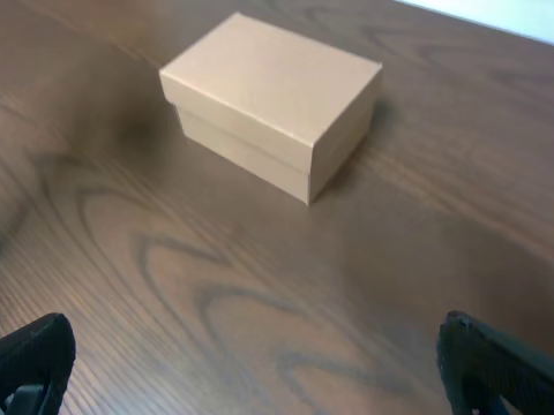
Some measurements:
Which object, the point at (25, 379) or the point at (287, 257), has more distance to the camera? Probably the point at (287, 257).
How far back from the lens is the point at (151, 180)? It's roughly 0.442 m from the lens.
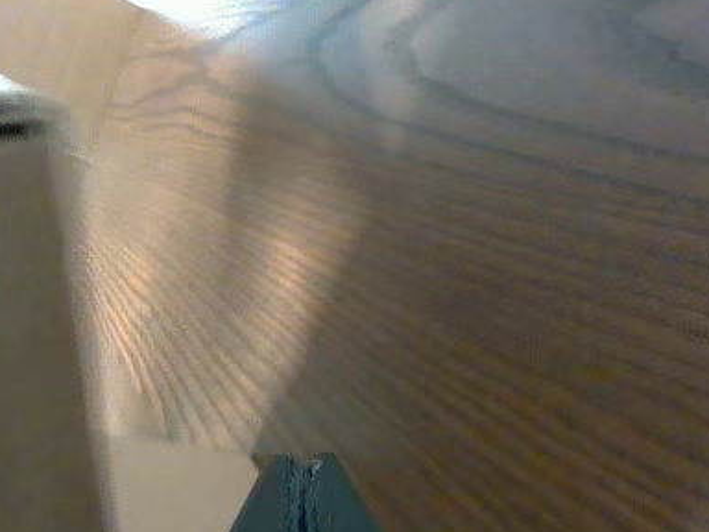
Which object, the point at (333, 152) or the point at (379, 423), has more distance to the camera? Probably the point at (333, 152).
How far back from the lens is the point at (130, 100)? It's roughly 0.666 m from the lens.
